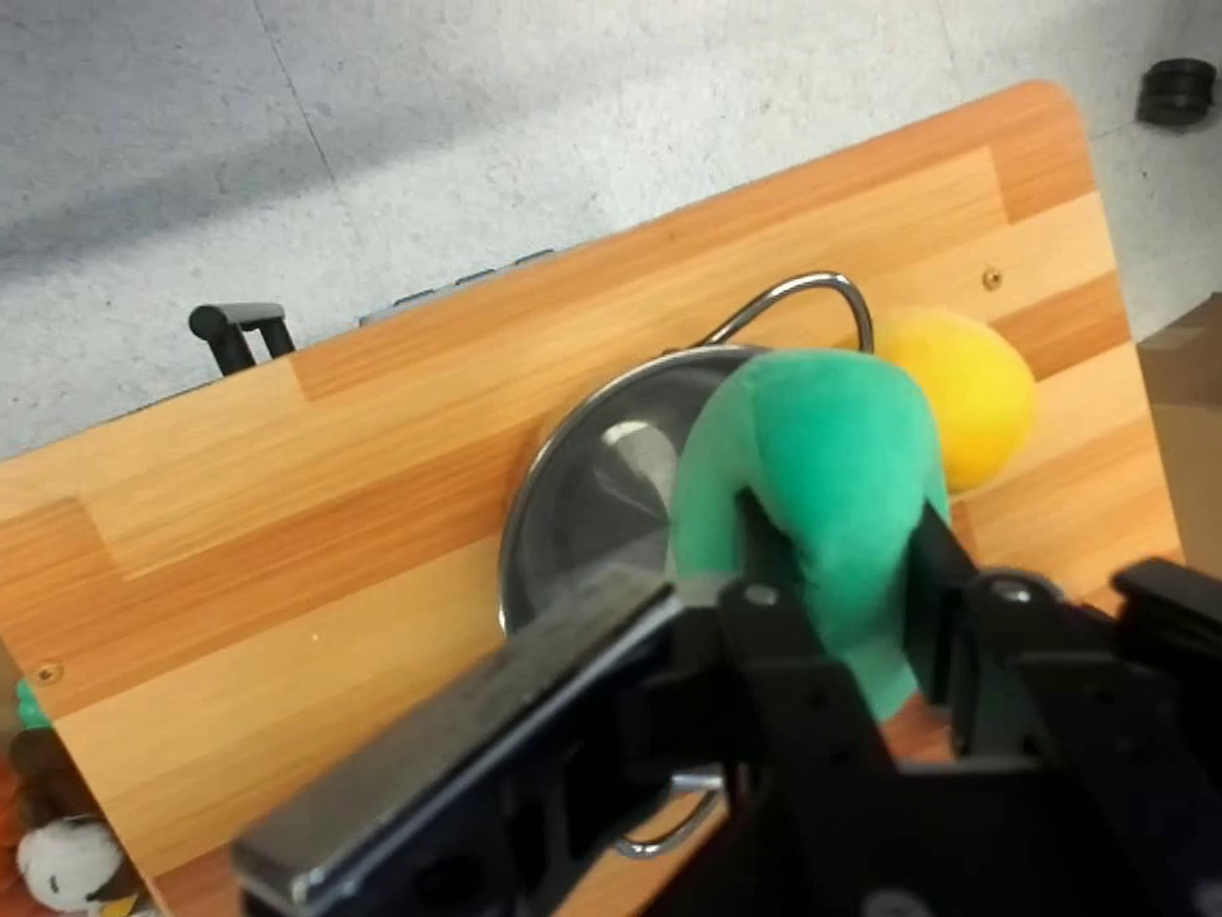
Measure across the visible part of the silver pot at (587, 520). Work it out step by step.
Real span ≈ 14.1 cm
Edge pixels: (501, 620), (819, 273)
Span in the image = sqrt((819 - 501)^2 + (620 - 273)^2) = 471 px
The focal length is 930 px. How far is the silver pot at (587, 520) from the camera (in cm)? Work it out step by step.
Depth = focal length * real span / span in the image = 930 * 14.1 / 471 = 27.8 cm
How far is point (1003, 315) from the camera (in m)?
0.344
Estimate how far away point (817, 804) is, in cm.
8.7
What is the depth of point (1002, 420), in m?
0.293
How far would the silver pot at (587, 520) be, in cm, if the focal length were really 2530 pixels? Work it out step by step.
Depth = focal length * real span / span in the image = 2530 * 14.1 / 471 = 75.7 cm
